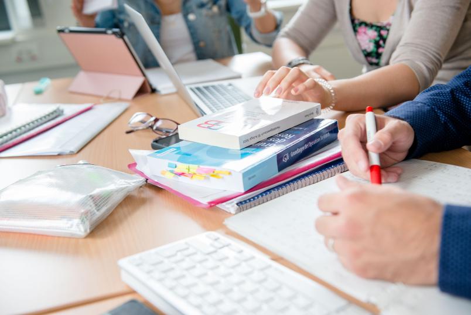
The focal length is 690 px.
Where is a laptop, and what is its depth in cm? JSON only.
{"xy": [195, 92], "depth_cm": 134.3}
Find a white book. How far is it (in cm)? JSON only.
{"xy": [248, 122], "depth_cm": 93.9}
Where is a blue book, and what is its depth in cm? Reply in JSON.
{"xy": [243, 159], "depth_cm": 86.3}
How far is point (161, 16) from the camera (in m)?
1.838
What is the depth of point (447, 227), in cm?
68.9
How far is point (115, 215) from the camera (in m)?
0.870
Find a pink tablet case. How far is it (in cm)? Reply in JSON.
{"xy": [104, 66], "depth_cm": 153.4}
